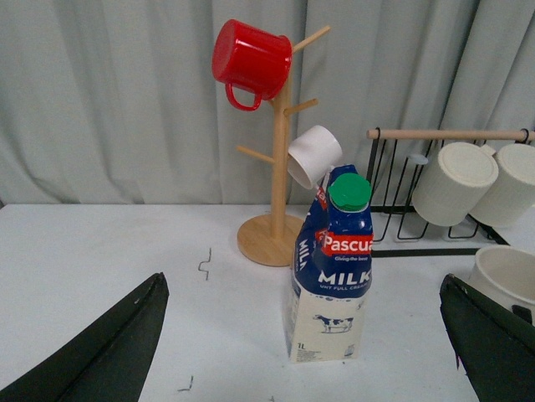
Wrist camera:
- left-right and up-down from the gripper axis to the red mug: Left: 2.5 centimeters and up: 2.8 centimeters
- the cup located at (314, 151) along-axis offset from the jaw tips: 36.0 centimeters
- the cup located at (314, 151) L-R distance from jaws: Right: 5.6 centimeters
- forward reach from the fingertips to the red mug: 30.6 centimeters
